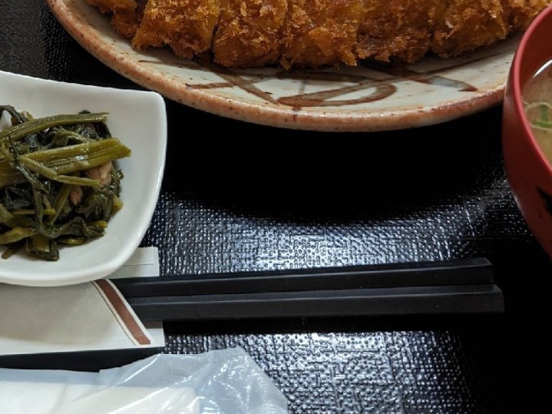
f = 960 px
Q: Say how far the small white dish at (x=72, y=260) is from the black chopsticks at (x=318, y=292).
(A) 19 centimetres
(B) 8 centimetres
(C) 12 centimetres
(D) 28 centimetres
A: B
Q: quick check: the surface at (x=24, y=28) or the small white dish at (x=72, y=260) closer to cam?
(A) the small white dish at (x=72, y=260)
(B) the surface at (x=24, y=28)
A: A
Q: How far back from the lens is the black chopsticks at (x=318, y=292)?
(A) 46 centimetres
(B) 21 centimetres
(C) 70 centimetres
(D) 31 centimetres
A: D
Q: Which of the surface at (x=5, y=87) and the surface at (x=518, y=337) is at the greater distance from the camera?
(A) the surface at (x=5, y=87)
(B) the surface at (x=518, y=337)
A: A
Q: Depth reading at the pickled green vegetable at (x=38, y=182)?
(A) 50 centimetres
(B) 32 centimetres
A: B
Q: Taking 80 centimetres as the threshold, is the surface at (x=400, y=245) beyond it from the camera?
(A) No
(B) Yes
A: A
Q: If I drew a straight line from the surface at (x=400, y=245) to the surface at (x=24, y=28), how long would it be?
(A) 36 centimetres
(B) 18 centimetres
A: B
